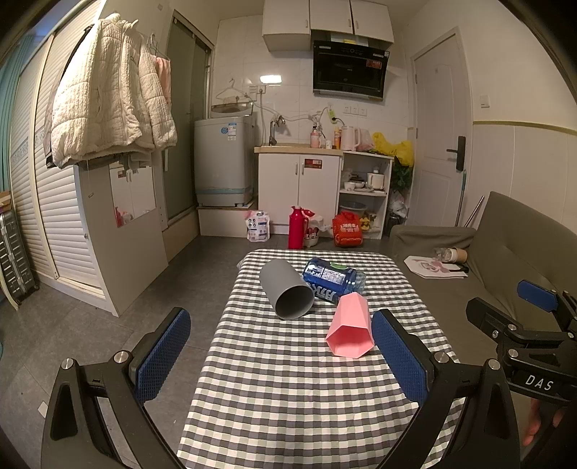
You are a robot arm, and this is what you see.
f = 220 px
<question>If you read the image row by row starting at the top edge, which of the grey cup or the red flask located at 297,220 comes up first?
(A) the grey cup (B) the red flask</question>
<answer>(B)</answer>
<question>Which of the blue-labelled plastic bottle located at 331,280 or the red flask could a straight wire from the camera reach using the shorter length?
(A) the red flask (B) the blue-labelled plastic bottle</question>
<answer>(B)</answer>
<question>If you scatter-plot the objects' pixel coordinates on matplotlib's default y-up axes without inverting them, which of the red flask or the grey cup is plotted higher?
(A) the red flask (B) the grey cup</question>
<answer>(B)</answer>
